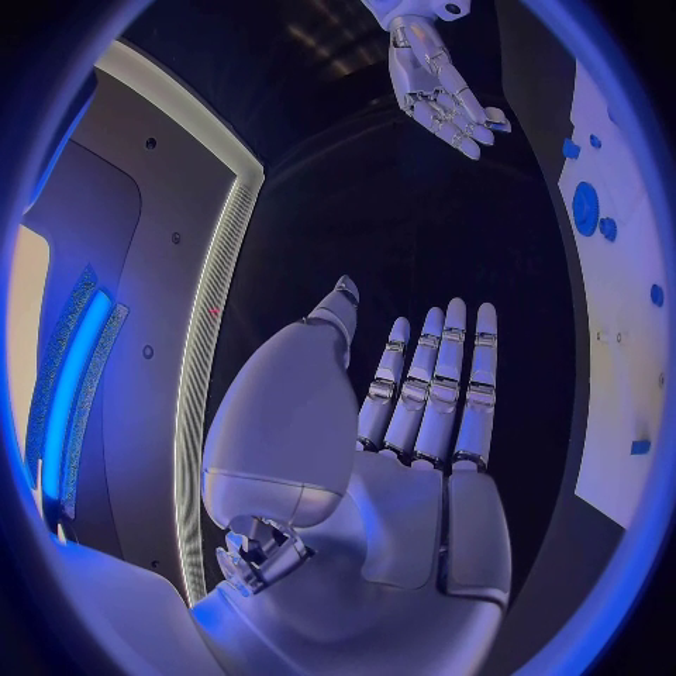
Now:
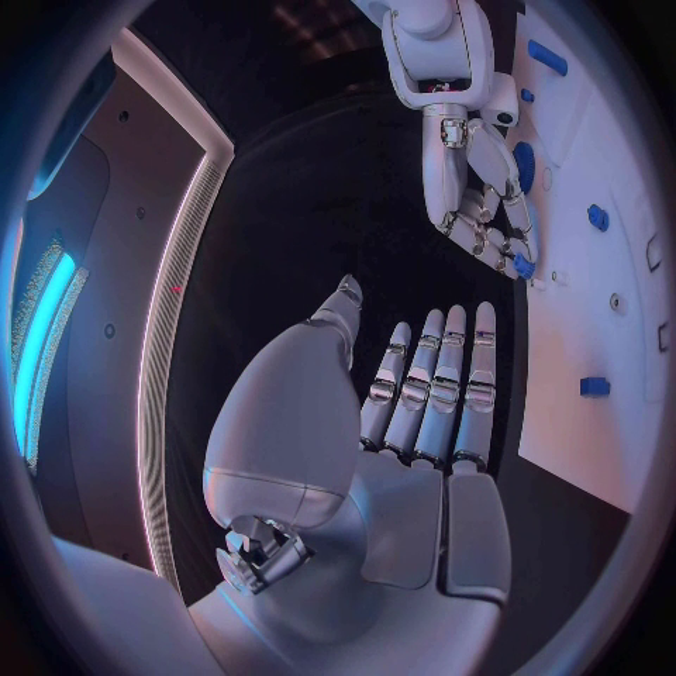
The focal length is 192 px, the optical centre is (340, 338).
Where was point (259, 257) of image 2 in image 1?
[301, 283]
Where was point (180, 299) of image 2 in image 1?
[219, 321]
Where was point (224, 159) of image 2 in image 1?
[255, 182]
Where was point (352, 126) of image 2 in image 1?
[387, 142]
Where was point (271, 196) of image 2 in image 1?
[308, 219]
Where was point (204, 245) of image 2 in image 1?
[241, 268]
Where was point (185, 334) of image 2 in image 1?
[223, 357]
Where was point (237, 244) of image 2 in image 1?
[275, 268]
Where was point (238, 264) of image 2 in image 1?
[278, 289]
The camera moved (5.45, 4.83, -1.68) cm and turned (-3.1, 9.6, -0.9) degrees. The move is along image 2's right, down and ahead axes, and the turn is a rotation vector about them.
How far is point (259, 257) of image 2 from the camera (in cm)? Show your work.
In image 1: (301, 283)
Lens distortion: too large to triangulate
Depth by eye: about 75.6 cm
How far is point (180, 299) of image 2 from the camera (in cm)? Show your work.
In image 1: (219, 321)
Lens distortion: too large to triangulate
Depth by eye: about 103.8 cm
